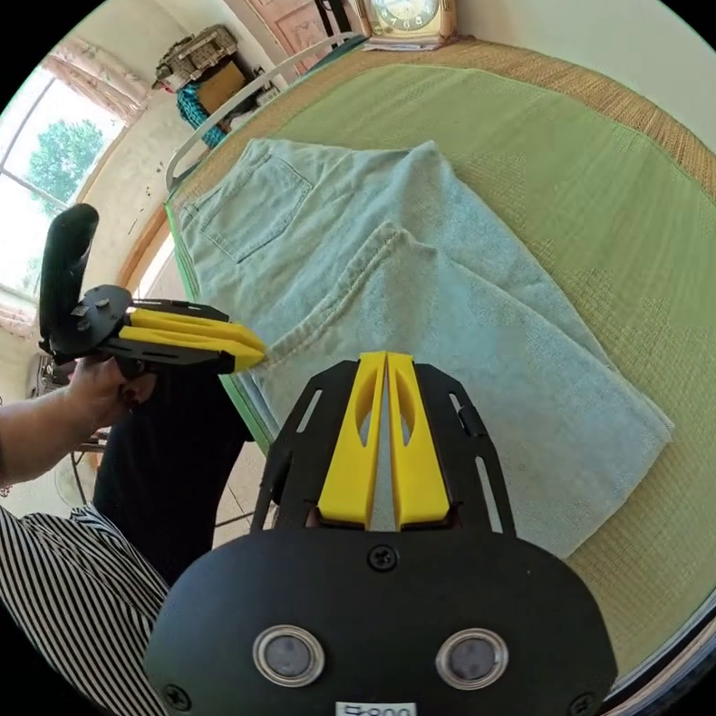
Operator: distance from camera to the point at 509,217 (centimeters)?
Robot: 20.2 centimeters.
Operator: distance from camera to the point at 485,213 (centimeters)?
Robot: 20.3 centimeters.
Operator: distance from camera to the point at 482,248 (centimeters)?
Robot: 19.9 centimeters.
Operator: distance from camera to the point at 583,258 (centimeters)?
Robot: 16.5 centimeters.
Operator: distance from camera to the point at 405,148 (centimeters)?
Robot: 26.8 centimeters.
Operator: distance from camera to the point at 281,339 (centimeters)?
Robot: 24.7 centimeters.
